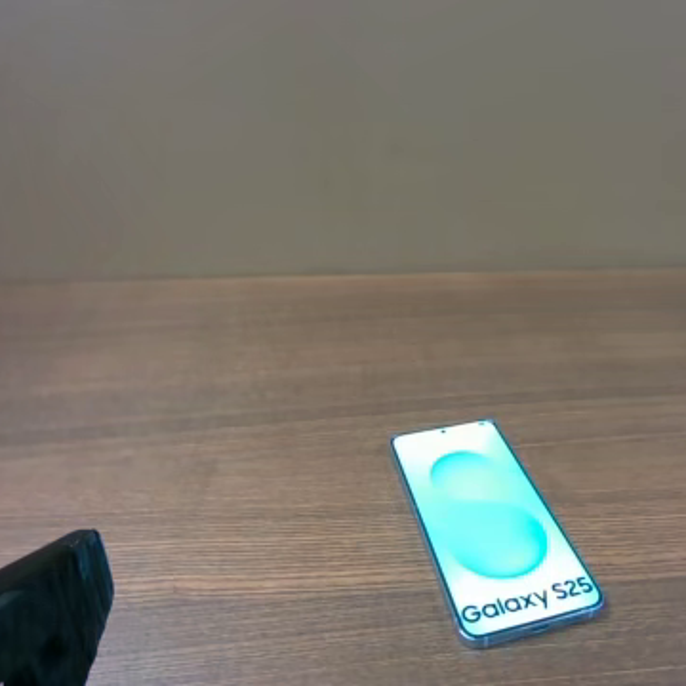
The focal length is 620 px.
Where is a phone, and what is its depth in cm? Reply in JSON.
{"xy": [521, 589], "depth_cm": 28.5}
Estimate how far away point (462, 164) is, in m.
0.580
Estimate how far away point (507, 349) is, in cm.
49.4
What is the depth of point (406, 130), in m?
0.560
